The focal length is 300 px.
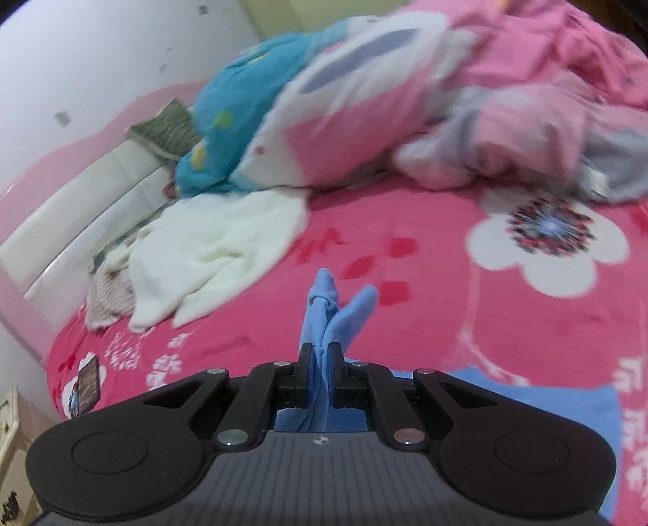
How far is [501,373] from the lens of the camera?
0.735 feet

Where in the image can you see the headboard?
(61, 231)

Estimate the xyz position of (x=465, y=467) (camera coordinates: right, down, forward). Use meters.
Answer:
(0.028, 0.037, 0.045)

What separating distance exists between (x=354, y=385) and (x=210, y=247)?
564 mm

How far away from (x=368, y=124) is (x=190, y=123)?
96.0cm

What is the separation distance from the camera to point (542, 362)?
0.687ft

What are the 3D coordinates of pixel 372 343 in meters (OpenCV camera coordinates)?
(0.055, 0.074, 0.321)

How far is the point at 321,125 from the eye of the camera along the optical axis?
477mm

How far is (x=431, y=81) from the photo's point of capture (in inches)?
16.01

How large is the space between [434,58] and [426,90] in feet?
0.225

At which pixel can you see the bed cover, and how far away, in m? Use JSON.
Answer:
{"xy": [425, 283], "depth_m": 0.356}

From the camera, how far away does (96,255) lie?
0.854m

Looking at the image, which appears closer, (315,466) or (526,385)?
(315,466)

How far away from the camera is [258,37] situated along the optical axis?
66.21 inches

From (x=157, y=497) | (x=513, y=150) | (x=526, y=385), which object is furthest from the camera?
(x=513, y=150)

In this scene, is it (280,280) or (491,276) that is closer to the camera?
(491,276)

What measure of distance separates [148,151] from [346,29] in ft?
3.106

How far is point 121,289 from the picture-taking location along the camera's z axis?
0.681 m

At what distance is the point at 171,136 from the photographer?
1021 millimetres
